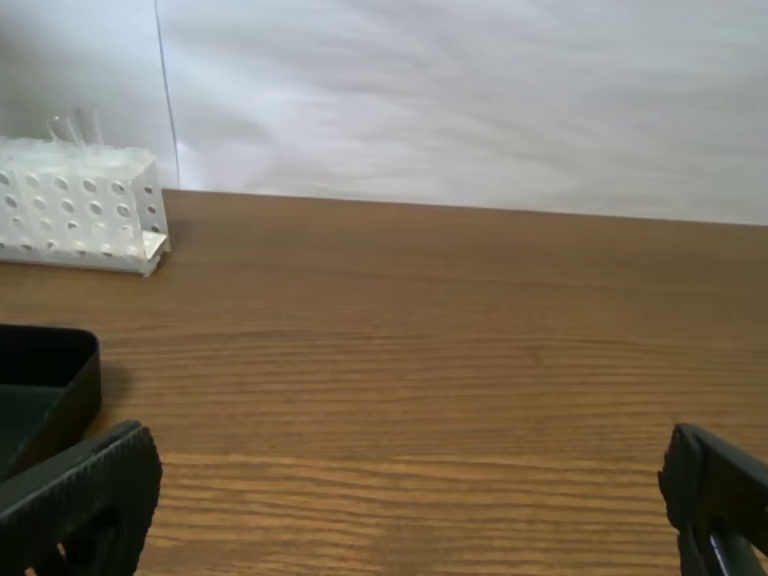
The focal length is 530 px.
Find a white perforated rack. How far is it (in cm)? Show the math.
Location: (21, 200)
Endpoints: (30, 262), (39, 140)
Apparent span = sqrt((39 - 30)^2 + (262 - 140)^2) = 122 px
True span: about 10.3 cm
Depth = focal length * true span / apparent span = 530 * 10.3 / 122 = 44.7 cm
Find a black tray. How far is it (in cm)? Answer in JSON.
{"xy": [0, 392], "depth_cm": 33.0}
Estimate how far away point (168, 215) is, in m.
0.555
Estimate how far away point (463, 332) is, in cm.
42.9
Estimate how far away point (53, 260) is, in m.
0.444
